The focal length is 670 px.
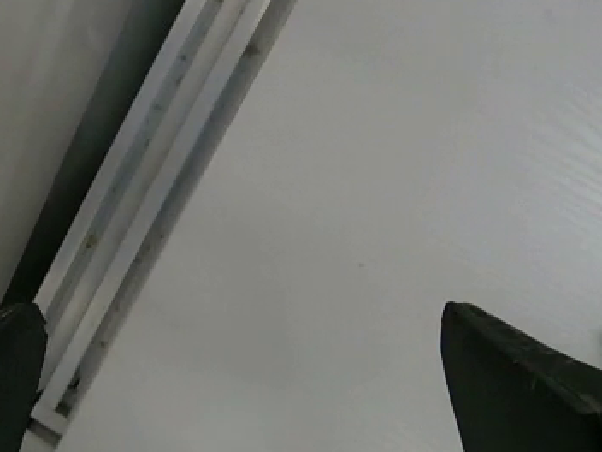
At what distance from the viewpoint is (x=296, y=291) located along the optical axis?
0.32m

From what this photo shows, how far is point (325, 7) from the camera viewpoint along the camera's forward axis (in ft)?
1.02

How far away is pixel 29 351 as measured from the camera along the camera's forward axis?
5.53 inches

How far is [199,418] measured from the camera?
1.088 feet

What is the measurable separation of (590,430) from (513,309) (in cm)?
23.6

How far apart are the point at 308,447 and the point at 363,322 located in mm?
68

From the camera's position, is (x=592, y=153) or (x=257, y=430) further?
(x=257, y=430)

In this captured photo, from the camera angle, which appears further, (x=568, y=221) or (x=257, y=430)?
(x=257, y=430)

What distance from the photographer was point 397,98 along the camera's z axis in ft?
1.02

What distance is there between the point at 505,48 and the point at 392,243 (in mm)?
100

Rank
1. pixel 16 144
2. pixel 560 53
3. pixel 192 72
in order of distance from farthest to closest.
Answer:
1. pixel 192 72
2. pixel 16 144
3. pixel 560 53

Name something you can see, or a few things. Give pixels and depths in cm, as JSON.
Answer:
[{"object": "rail", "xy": [199, 81], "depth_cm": 34.7}]

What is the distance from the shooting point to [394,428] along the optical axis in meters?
0.32

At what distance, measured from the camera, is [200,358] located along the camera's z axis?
0.33 meters

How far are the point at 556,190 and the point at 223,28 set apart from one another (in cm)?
18.0

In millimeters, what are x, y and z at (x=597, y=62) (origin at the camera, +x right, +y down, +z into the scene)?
(129, -71, 300)

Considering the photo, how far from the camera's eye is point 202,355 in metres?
0.33

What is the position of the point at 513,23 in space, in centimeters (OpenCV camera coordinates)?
(9.4, -8.9, 30.3)
